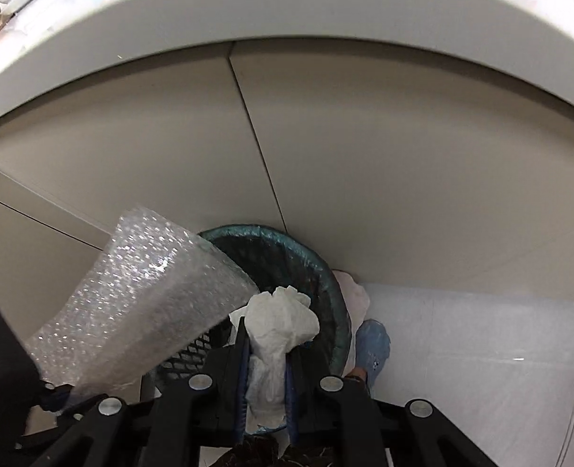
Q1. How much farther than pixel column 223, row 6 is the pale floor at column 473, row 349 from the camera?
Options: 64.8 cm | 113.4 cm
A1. 64.8 cm

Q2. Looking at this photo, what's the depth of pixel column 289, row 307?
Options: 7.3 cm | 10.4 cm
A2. 10.4 cm

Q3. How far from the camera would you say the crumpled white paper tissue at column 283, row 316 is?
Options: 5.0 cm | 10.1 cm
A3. 10.1 cm

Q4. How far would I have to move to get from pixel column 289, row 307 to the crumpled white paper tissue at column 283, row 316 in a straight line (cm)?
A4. 0.4 cm.

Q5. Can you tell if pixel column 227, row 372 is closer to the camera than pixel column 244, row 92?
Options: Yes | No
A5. Yes

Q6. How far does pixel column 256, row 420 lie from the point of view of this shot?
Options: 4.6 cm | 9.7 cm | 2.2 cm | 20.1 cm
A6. 9.7 cm

